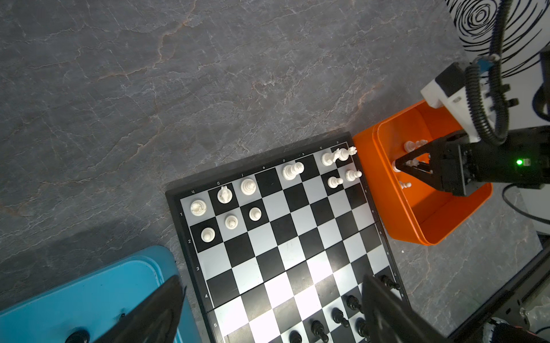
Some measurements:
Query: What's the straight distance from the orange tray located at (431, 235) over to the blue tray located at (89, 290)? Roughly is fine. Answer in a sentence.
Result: Between the orange tray located at (431, 235) and the blue tray located at (89, 290), the distance is 45 centimetres.
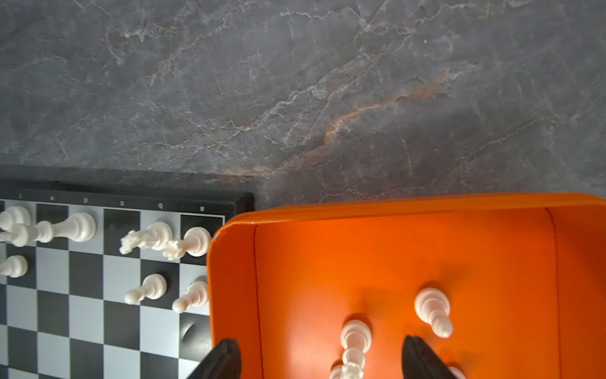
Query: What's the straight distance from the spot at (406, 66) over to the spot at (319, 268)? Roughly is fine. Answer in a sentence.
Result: Between the spot at (406, 66) and the spot at (319, 268), the distance is 13 centimetres.
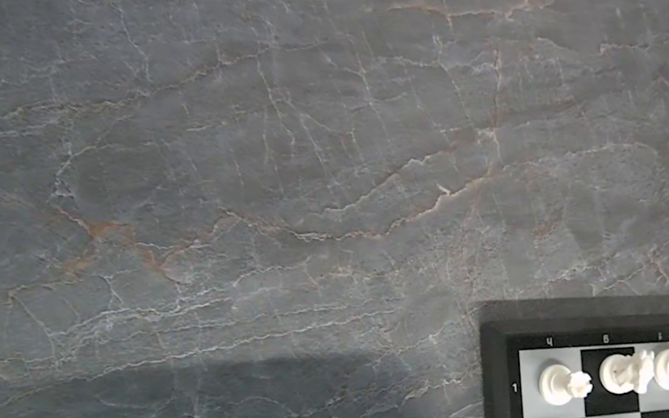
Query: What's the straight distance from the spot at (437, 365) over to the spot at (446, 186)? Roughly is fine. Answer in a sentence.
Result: Between the spot at (437, 365) and the spot at (446, 186), the distance is 9 centimetres.
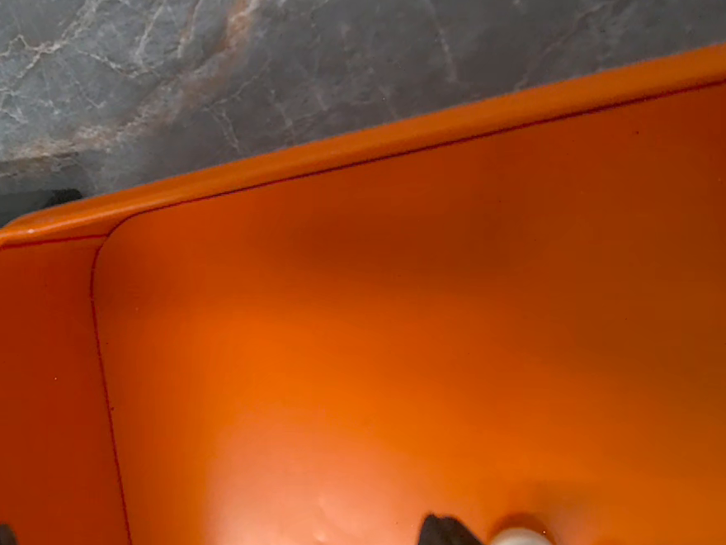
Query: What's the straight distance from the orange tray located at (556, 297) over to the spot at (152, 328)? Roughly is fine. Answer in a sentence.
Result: Between the orange tray located at (556, 297) and the spot at (152, 328), the distance is 10 centimetres.
